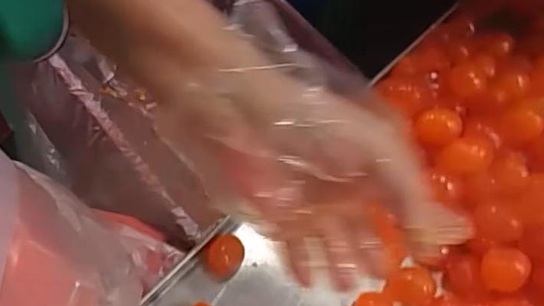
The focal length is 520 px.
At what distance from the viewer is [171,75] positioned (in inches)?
10.76

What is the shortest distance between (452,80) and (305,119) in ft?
1.000

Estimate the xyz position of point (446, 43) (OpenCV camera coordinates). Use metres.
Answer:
(0.167, -0.106, 0.544)

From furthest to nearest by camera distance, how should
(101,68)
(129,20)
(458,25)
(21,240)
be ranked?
1. (101,68)
2. (458,25)
3. (129,20)
4. (21,240)

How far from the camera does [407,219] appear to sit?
256 millimetres

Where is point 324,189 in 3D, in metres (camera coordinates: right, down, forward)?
(0.027, 0.019, 0.282)

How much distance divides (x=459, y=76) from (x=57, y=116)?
0.450 metres

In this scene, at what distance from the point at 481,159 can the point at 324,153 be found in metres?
0.229

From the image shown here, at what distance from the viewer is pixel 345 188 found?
0.923ft

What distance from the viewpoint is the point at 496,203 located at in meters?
0.426

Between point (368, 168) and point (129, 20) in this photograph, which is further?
point (129, 20)

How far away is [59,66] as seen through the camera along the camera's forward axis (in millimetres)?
601

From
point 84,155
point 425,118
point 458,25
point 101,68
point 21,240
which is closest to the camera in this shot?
point 21,240

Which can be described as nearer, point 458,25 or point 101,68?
point 458,25

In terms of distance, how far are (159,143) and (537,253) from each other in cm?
54.6

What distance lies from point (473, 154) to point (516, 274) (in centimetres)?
9.3

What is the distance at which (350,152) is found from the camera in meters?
0.247

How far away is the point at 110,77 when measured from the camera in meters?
0.844

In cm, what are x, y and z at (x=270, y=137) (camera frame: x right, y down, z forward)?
(-0.2, -0.7, 24.3)

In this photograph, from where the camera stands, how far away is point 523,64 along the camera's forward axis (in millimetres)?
523

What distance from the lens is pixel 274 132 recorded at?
242 millimetres

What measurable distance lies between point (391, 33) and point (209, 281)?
453mm

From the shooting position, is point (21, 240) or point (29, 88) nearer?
point (21, 240)
